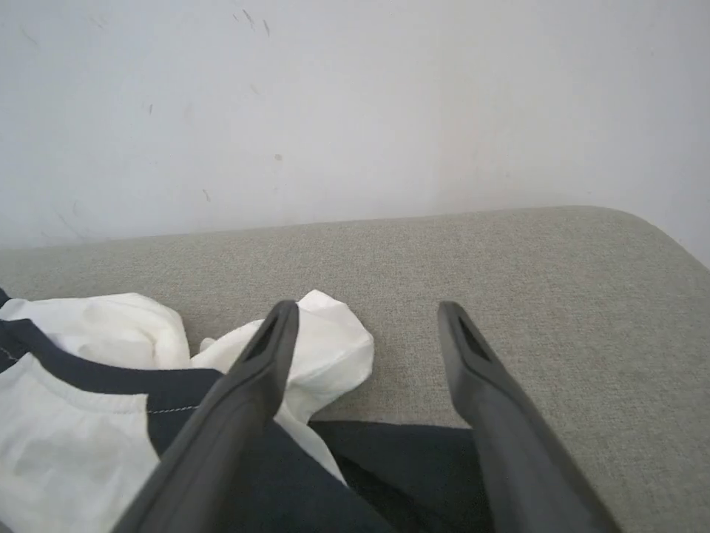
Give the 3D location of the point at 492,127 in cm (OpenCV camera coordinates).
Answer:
(17.4, -17.6, 45.8)

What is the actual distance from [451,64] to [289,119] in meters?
0.208

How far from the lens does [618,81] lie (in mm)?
409

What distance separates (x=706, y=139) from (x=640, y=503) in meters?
0.503

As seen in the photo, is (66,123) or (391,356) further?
(66,123)

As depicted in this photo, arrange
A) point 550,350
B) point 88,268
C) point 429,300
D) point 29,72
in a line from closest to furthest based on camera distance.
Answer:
1. point 550,350
2. point 429,300
3. point 88,268
4. point 29,72

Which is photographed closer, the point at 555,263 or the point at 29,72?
the point at 555,263

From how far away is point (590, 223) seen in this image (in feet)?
1.226

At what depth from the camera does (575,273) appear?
300mm

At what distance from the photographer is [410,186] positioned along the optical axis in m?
0.518

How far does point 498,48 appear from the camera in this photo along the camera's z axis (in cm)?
40.0

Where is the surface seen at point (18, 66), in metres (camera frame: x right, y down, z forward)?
(-0.426, -0.254, 0.456)

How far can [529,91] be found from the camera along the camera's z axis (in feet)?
1.399

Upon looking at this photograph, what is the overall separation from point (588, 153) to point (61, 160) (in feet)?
2.425

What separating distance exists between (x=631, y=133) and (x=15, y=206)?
3.010 ft

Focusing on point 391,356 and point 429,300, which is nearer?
point 391,356

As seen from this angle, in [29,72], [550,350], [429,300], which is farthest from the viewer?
[29,72]

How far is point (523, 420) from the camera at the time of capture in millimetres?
68

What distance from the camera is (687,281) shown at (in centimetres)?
29.0

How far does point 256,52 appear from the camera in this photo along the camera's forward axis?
1.398ft

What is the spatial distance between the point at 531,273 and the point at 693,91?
0.350m

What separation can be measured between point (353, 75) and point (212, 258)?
0.878ft

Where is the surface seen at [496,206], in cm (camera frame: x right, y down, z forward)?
(20.6, -8.7, 52.7)
